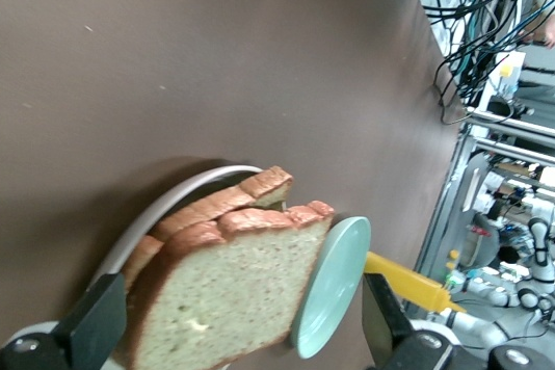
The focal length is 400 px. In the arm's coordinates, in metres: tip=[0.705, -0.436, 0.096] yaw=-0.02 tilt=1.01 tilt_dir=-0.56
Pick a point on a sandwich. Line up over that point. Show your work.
Sandwich: at (236, 290)
Going straight down, the gripper lands at: (94, 189)
Offset right in the picture ~ 0.031 m
Offset up in the picture ~ -0.066 m
Picture right, in the arm's axes = (cos(yaw), sin(yaw)) = (cos(-0.02), sin(-0.02)) = (1.000, -0.020)
Picture up, in the arm's axes = (-sin(yaw), cos(yaw)) = (0.020, 1.000)
Move = offset right * picture right + offset up * picture up = 0.031 * (1.000, -0.020) + (-0.066) * (0.020, 1.000) = (0.030, -0.067) m
Goal = tip + move = (0.705, -0.436) + (0.030, -0.067) = (0.735, -0.503) m
Distance to move = sqrt(0.030**2 + (-0.067)**2) = 0.073 m
Already lined up (within 0.02 m)? 0.073 >= 0.02, so no
